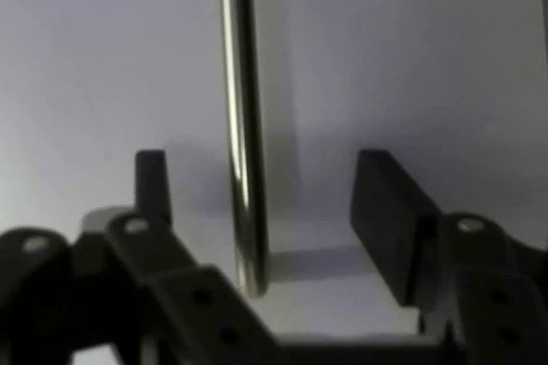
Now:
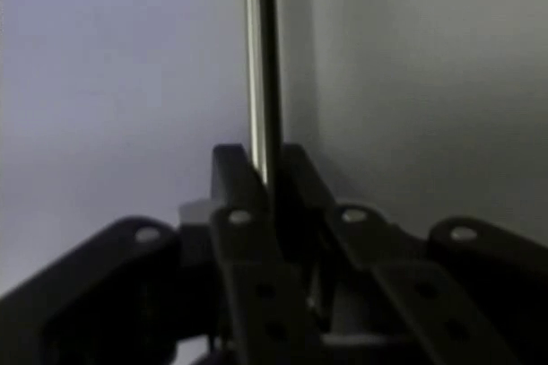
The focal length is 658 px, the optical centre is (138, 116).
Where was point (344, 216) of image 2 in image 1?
on the gripper
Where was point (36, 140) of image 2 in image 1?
out of view
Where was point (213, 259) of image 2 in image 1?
on the gripper
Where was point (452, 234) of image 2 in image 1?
on the gripper
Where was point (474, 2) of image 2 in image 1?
out of view
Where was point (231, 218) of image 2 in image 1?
on the gripper
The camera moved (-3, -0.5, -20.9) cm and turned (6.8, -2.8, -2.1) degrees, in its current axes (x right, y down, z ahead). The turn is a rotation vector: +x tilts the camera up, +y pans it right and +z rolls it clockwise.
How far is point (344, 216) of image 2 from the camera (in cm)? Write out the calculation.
In image 1: it moves with the camera, so can't triangulate
Depth ≈ 12.8 cm
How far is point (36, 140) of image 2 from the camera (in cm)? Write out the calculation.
In image 1: out of view, so can't triangulate
Depth ≈ 18.9 cm
